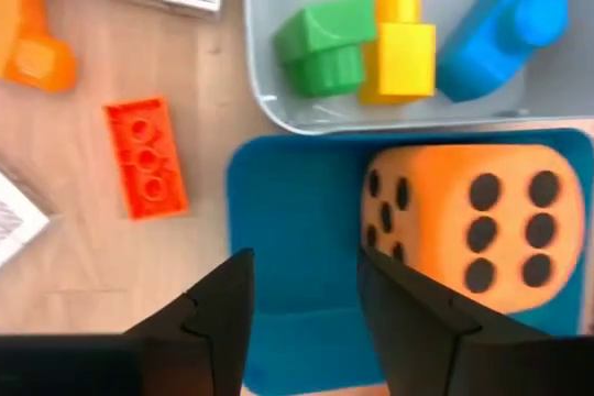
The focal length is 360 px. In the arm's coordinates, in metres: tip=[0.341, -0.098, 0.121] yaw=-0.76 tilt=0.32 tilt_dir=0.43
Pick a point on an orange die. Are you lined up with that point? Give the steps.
Orange die: at (472, 224)
Where the gripper would land: (264, 217)
Gap right in the image ≈ 0.084 m
Gap up in the image ≈ 0.005 m
Image right, in the arm's axes = (cos(yaw), sin(yaw)) = (cos(-0.76), sin(-0.76)) = (0.725, -0.689)
Image up, in the arm's axes = (-sin(yaw), cos(yaw)) = (0.689, 0.725)
Move = gap right * image right + gap up * image up = 0.084 * (0.725, -0.689) + 0.005 * (0.689, 0.725) = (0.064, -0.054) m
New position = tip + move = (0.341, -0.098) + (0.064, -0.054) = (0.405, -0.152) m
Length of the move = sqrt(0.064^2 + (-0.054)^2) = 0.084 m
Lined up (within 0.02 m)? 0.084 >= 0.02, so no
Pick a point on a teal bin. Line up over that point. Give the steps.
Teal bin: at (290, 209)
Where the gripper would land: (264, 217)
Gap right in the image ≈ 0.016 m
Gap up in the image ≈ 0.005 m
Image right, in the arm's axes = (cos(yaw), sin(yaw)) = (cos(-0.76), sin(-0.76)) = (0.725, -0.689)
Image up, in the arm's axes = (-sin(yaw), cos(yaw)) = (0.689, 0.725)
Move = gap right * image right + gap up * image up = 0.016 * (0.725, -0.689) + 0.005 * (0.689, 0.725) = (0.015, -0.007) m
New position = tip + move = (0.341, -0.098) + (0.015, -0.007) = (0.356, -0.105) m
Length of the move = sqrt(0.015^2 + (-0.007)^2) = 0.017 m
Lined up before the move (within 0.02 m)? 0.017 < 0.02, so yes
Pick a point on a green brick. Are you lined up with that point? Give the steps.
Green brick: at (323, 44)
Where the gripper would land: (264, 217)
Gap right in the image ≈ 0.017 m
Gap up in the image ≈ 0.082 m
Image right, in the arm's axes = (cos(yaw), sin(yaw)) = (cos(-0.76), sin(-0.76)) = (0.725, -0.689)
Image up, in the arm's axes = (-sin(yaw), cos(yaw)) = (0.689, 0.725)
Move = gap right * image right + gap up * image up = 0.017 * (0.725, -0.689) + 0.082 * (0.689, 0.725) = (0.069, 0.048) m
New position = tip + move = (0.341, -0.098) + (0.069, 0.048) = (0.410, -0.050) m
Length of the move = sqrt(0.069^2 + 0.048^2) = 0.084 m
Lined up (within 0.02 m)? 0.084 >= 0.02, so no
